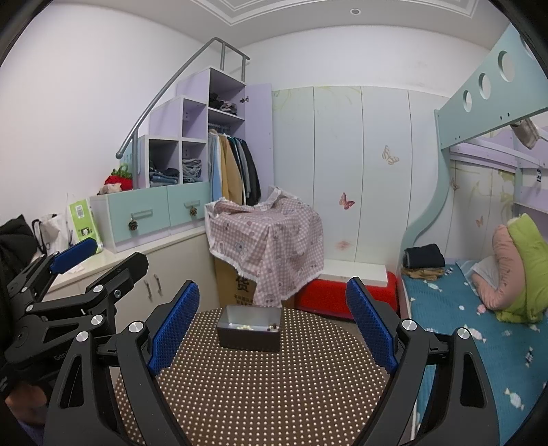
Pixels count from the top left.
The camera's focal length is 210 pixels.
Which has the larger depth value, the spot at pixel (x=95, y=225) or the spot at pixel (x=170, y=89)?
Answer: It would be the spot at pixel (x=170, y=89).
Distance of the spot at pixel (x=264, y=139) from the lens?
Answer: Maybe 1.72 m.
What distance separates the spot at pixel (x=406, y=272) from the camera?
Answer: Maybe 1.27 m.
